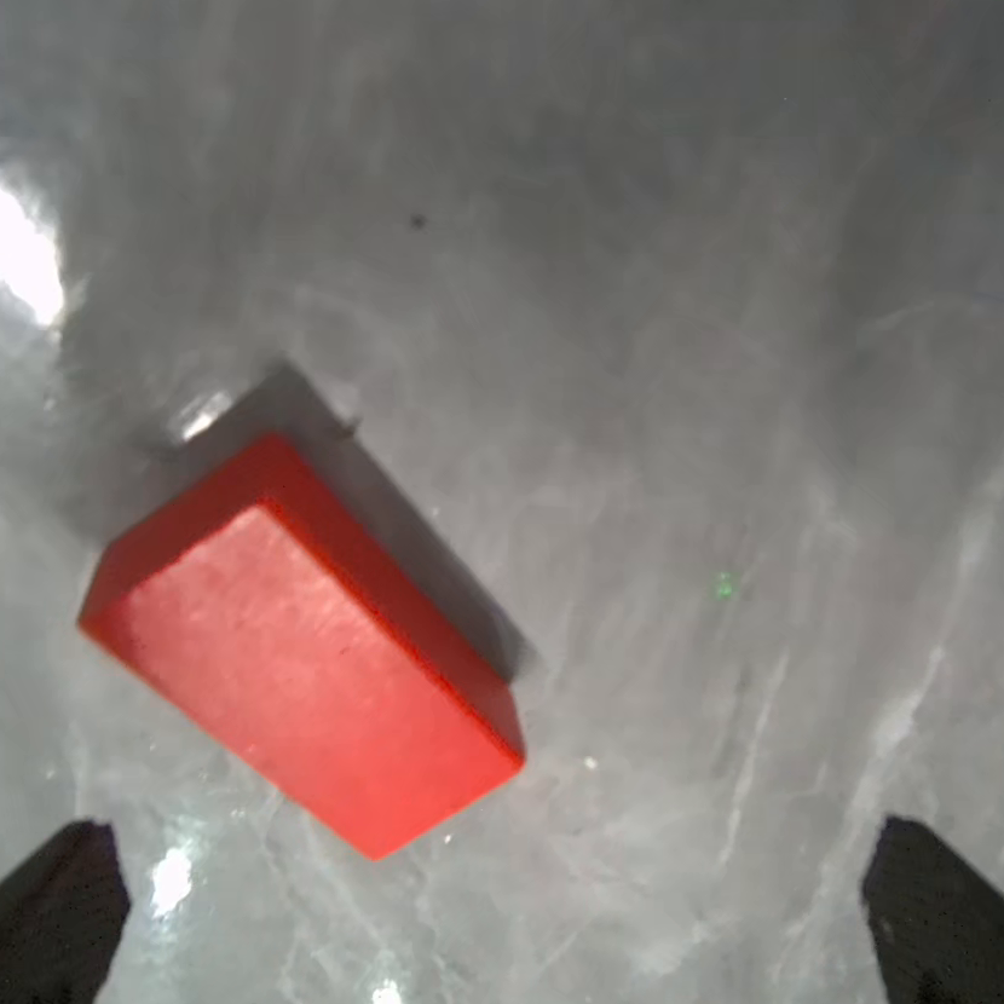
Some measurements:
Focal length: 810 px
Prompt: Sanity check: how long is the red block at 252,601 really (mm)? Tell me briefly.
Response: The maximum extent of the red block at 252,601 is roughly 61 millimetres.

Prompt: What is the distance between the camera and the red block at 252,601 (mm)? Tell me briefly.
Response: The distance from the camera to the red block at 252,601 is 101 millimetres.

